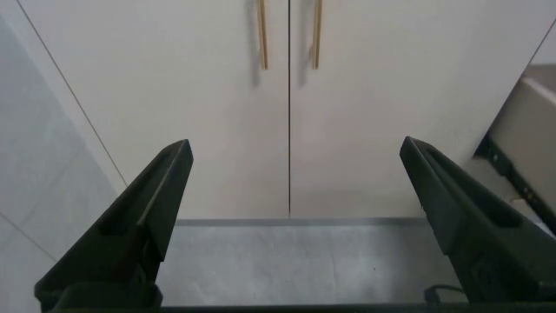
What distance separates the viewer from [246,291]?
2.377 feet

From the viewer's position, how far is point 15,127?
0.421m

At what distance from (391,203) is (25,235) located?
28.00 inches

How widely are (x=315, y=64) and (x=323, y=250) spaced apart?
544mm

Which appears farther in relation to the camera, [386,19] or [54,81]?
[54,81]

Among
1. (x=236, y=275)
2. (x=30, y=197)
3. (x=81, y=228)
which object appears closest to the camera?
(x=30, y=197)

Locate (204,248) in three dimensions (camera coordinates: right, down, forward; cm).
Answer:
(-20.4, 25.2, 81.4)

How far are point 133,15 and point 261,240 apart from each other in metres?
0.629

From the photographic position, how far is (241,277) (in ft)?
2.465

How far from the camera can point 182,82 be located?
46.3cm

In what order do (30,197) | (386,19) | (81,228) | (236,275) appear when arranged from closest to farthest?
(386,19)
(30,197)
(81,228)
(236,275)

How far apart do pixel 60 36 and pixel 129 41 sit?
10.0 centimetres

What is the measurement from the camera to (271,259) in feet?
2.570

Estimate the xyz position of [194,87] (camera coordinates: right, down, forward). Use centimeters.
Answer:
(-13.5, -11.9, 47.0)

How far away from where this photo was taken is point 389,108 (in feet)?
1.618

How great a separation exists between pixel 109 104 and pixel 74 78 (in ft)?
0.202

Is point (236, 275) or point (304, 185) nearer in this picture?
point (304, 185)

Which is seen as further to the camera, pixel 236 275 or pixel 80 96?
pixel 236 275

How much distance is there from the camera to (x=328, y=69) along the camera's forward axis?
1.460 feet

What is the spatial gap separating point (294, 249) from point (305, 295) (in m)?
0.124

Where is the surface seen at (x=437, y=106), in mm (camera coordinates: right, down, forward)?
(277, -92, 490)

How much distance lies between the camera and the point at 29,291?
0.465 metres

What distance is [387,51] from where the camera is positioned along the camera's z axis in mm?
423
